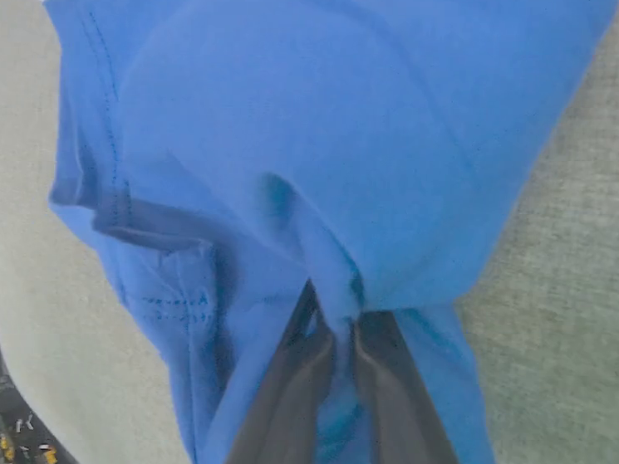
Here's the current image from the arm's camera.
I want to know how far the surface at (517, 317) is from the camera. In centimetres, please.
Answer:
Roughly 11.6 cm from the viewpoint.
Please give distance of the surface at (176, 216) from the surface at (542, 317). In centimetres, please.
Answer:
That's roughly 12.5 cm.
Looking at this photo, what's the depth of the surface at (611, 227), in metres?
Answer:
Maybe 0.101 m.
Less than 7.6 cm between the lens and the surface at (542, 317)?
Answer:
No
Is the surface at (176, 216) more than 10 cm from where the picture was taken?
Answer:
Yes
